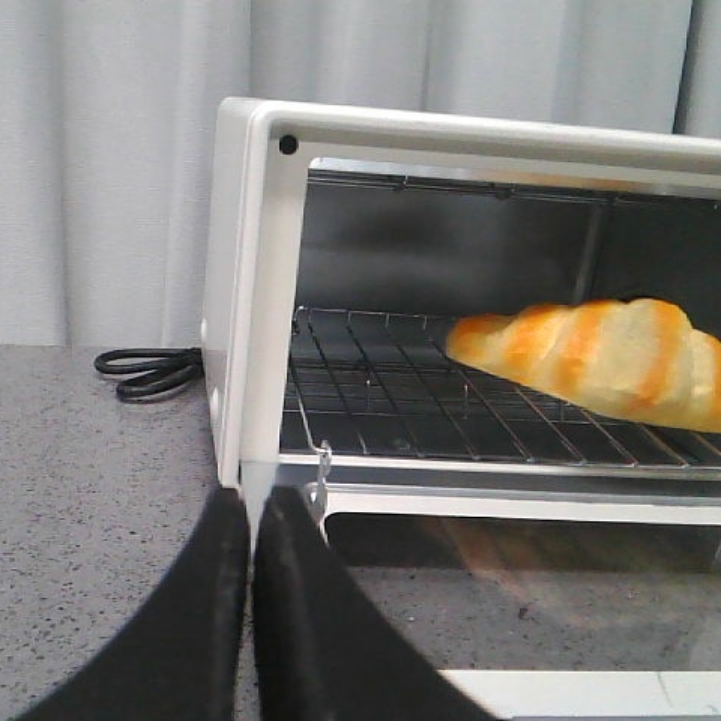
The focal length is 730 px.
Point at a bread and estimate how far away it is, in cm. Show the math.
Pixel: (631, 361)
Opposite edges: (588, 408), (603, 301)
Apparent span = √((603 − 588)² + (408 − 301)²) = 108 px
Real span ≈ 5.3 cm
Depth = focal length × real span ÷ apparent span = 730 × 5.3 ÷ 108 = 35.8 cm
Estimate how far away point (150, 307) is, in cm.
64.3
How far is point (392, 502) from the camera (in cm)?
34.0
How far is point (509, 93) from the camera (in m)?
0.545
